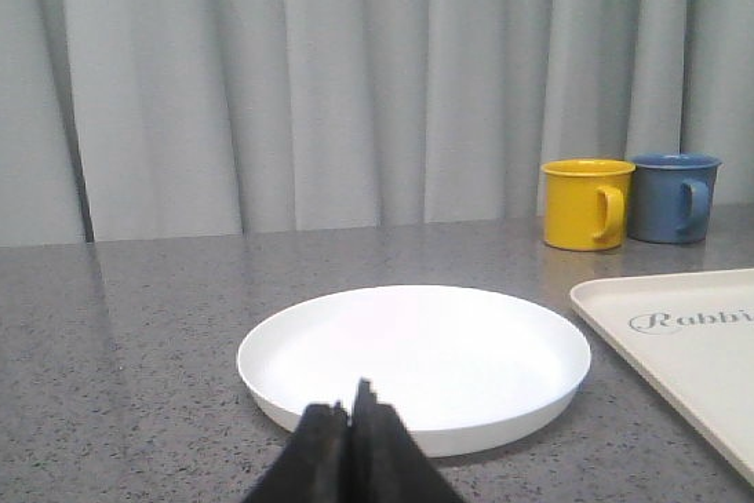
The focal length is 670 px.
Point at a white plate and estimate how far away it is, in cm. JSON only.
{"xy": [414, 357], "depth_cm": 39.2}
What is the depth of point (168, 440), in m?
0.32
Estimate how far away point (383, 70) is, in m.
0.67
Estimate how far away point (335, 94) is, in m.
0.66
